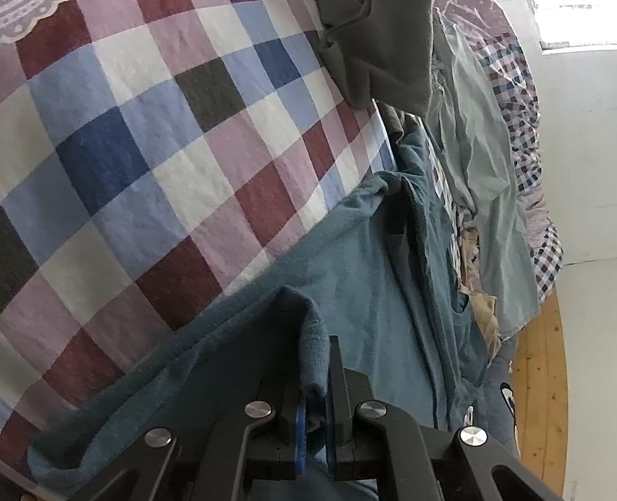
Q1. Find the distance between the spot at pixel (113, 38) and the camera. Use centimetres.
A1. 7.5 centimetres

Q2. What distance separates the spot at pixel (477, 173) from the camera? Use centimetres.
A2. 73.9 centimetres

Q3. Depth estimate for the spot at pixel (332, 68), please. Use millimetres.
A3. 175 millimetres

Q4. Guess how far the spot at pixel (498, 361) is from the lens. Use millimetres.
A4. 980 millimetres

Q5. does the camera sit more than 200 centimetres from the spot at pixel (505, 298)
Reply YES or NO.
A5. NO

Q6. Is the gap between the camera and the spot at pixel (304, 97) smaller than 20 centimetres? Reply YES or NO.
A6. YES

